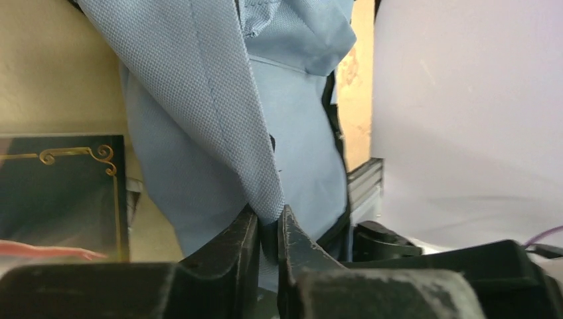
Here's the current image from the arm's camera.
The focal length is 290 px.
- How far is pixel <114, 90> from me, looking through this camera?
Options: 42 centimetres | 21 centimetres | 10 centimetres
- 21 centimetres
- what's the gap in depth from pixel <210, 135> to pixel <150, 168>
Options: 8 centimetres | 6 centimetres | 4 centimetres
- 4 centimetres
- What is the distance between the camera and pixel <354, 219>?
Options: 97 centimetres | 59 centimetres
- 59 centimetres
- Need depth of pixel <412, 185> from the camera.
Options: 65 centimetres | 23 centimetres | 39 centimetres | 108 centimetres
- 65 centimetres
